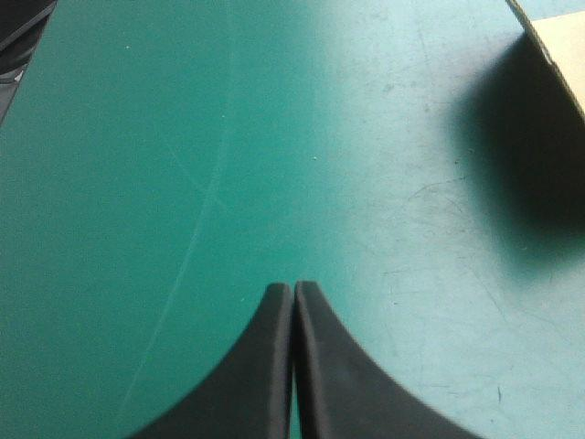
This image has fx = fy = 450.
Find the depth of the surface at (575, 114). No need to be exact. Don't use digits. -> Three hundred six millimetres.
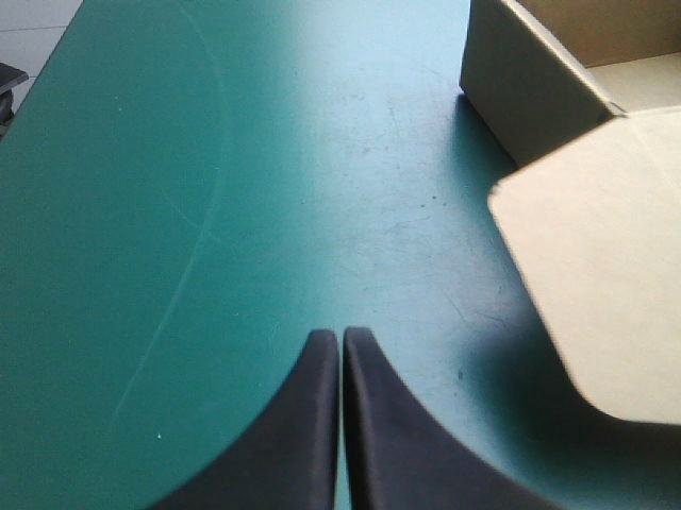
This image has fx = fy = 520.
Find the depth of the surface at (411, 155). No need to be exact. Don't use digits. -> Four hundred forty-nine millimetres.
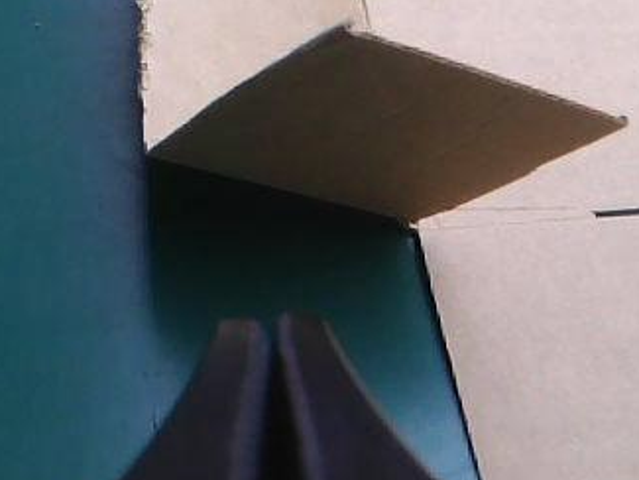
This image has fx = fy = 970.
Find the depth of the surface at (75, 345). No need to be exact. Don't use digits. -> Two hundred ninety millimetres.
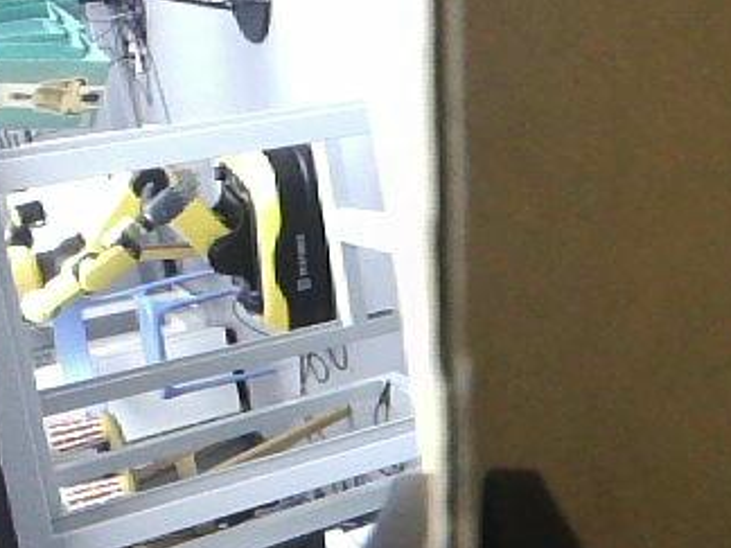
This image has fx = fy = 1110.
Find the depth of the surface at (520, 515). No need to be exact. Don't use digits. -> One hundred three millimetres.
